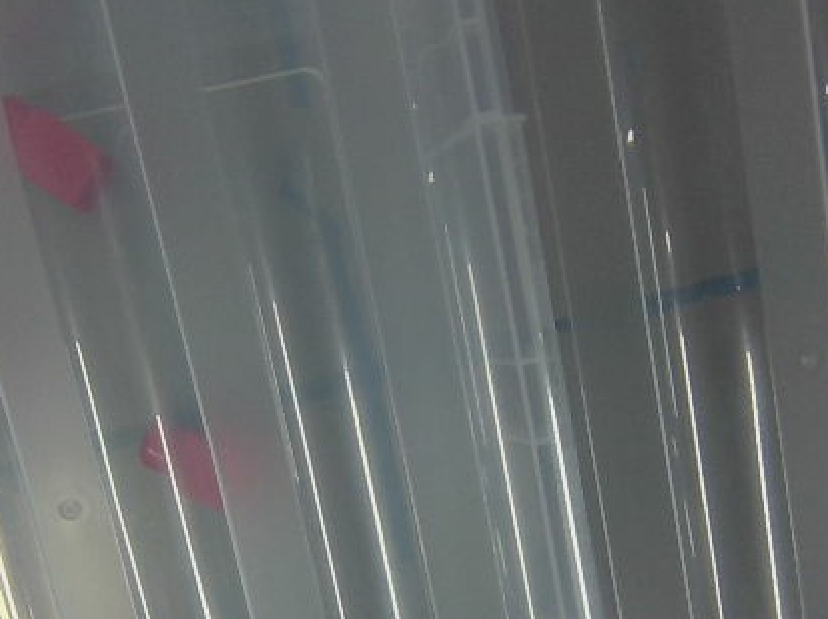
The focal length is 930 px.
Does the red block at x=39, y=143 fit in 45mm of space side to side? Yep.
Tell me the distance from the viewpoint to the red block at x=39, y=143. ~446mm.
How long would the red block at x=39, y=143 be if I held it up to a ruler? ~51mm.
